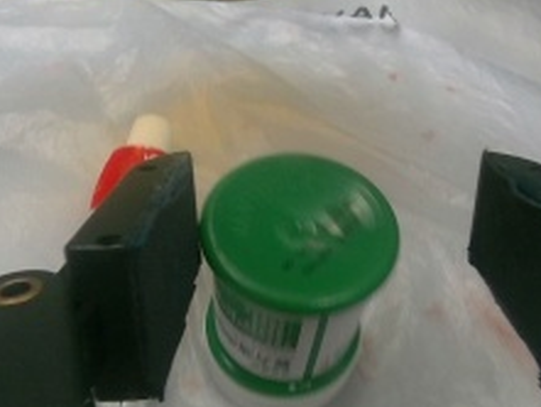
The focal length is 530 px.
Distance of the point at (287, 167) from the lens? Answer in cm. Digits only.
11.3

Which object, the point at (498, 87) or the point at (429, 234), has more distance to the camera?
point at (498, 87)

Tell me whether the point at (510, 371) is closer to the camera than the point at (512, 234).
no

